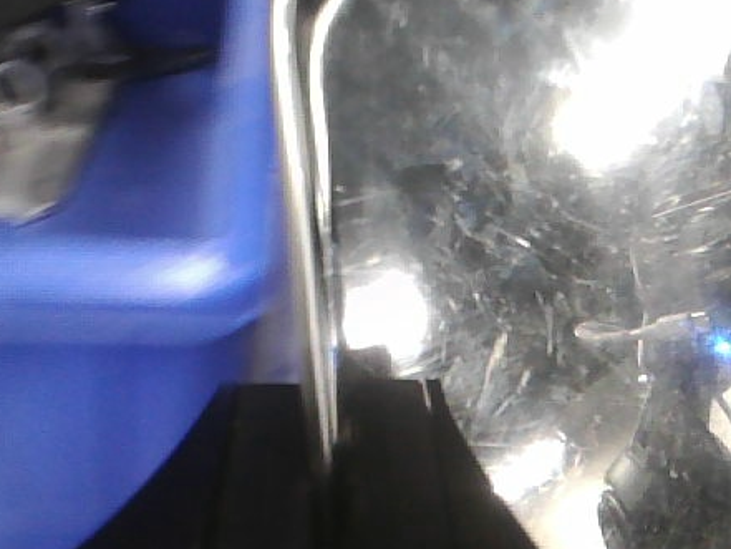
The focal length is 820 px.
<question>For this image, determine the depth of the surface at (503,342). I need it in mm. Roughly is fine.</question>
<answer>The depth is 154 mm.</answer>
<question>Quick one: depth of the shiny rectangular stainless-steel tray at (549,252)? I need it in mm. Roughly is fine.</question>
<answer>Close to 156 mm.</answer>
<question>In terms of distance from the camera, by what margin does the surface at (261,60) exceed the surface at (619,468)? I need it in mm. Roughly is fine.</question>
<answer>The surface at (261,60) is 95 mm farther back.</answer>
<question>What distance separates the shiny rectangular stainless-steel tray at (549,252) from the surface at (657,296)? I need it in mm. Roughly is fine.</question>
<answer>About 24 mm, straight-line.</answer>
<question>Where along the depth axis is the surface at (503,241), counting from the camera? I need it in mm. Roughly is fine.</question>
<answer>Its depth is about 153 mm.</answer>
